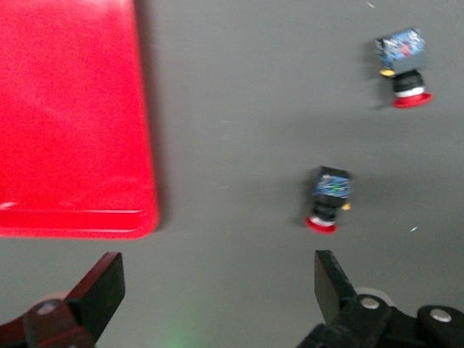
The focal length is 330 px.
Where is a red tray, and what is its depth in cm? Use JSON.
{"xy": [52, 86], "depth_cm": 38.2}
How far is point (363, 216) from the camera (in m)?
0.414
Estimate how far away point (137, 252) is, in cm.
45.4
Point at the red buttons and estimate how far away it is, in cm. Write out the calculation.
Location: (322, 227)
Endpoints: (305, 220), (335, 231)
Span in pixels = √((335 - 305)² + (231 - 220)²) = 32 px
True span ≈ 3.9 cm
Depth = focal length × true span / span in pixels = 330 × 3.9 / 32 = 40.2 cm
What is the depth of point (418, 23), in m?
0.337
